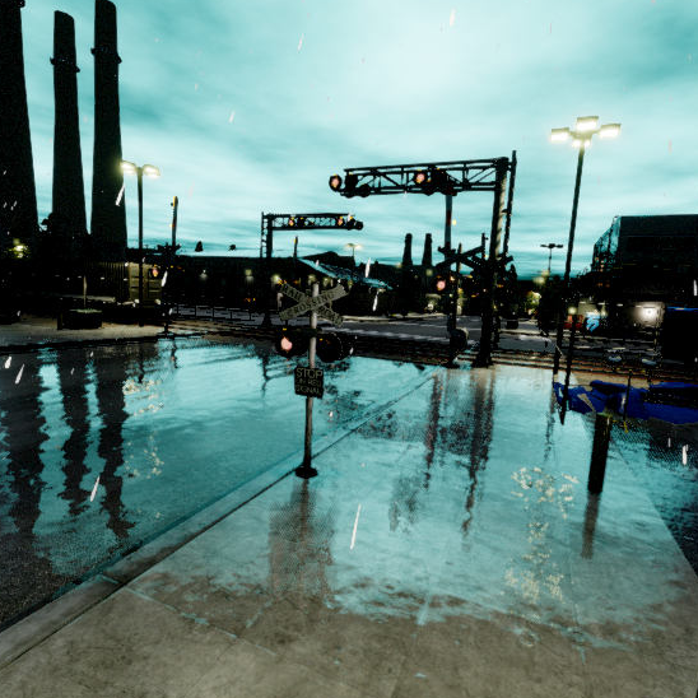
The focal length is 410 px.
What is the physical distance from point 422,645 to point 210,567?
2100 millimetres

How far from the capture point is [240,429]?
8850mm

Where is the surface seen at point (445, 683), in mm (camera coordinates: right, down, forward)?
(689, 2375, 2863)

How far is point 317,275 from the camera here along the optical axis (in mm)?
65885

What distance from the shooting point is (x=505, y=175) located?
1678 centimetres

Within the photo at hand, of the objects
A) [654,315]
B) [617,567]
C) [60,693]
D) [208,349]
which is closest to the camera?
[60,693]

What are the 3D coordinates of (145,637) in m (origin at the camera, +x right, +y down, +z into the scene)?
(-1.55, 2.21, 3.20)

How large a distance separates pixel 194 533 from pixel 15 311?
30606 mm

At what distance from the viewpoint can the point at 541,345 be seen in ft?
98.3

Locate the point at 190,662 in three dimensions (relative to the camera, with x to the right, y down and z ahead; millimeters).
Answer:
(-1132, 2259, 2990)

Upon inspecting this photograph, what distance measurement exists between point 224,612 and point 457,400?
29.2 feet

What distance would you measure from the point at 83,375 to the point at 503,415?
12764mm

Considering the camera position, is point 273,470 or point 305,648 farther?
point 273,470

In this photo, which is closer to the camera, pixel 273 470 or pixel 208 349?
pixel 273 470

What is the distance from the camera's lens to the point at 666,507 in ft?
19.3

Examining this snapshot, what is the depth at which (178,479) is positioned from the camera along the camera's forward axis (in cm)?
643

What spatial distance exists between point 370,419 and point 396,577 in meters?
5.18

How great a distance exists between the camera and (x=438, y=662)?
9.93 ft

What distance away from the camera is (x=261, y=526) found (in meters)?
4.75

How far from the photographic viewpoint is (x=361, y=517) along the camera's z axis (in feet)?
16.4

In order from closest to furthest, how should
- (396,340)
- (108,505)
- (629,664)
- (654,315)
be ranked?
(629,664) → (108,505) → (396,340) → (654,315)

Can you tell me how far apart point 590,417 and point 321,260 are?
195ft
